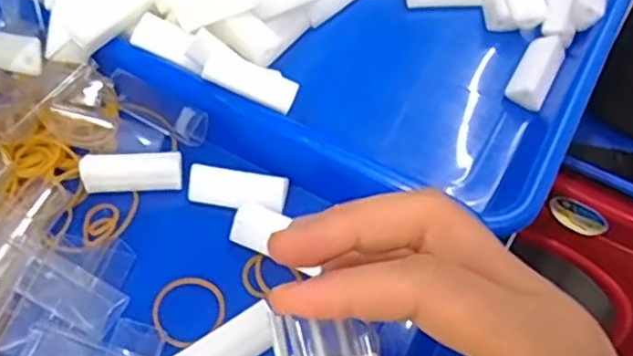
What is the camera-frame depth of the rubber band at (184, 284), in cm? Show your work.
Edges: (154, 328), (220, 288)
True span across the view ~ 3.4 cm
Apparent span = sqrt((220 - 154)**2 + (328 - 288)**2) = 77 px
Focal length ~ 660 px
Distance = focal length * true span / apparent span = 660 * 3.4 / 77 = 29.1 cm
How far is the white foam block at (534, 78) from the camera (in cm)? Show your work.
Edges: (556, 36), (521, 107)
True span across the view ~ 4.4 cm
Apparent span = sqrt((556 - 521)**2 + (107 - 36)**2) = 79 px
Distance = focal length * true span / apparent span = 660 * 4.4 / 79 = 36.8 cm
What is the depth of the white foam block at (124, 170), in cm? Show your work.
Edges: (78, 174), (182, 171)
True span across the view ~ 4.9 cm
Apparent span = sqrt((182 - 78)**2 + (174 - 171)**2) = 104 px
Distance = focal length * true span / apparent span = 660 * 4.9 / 104 = 31.1 cm
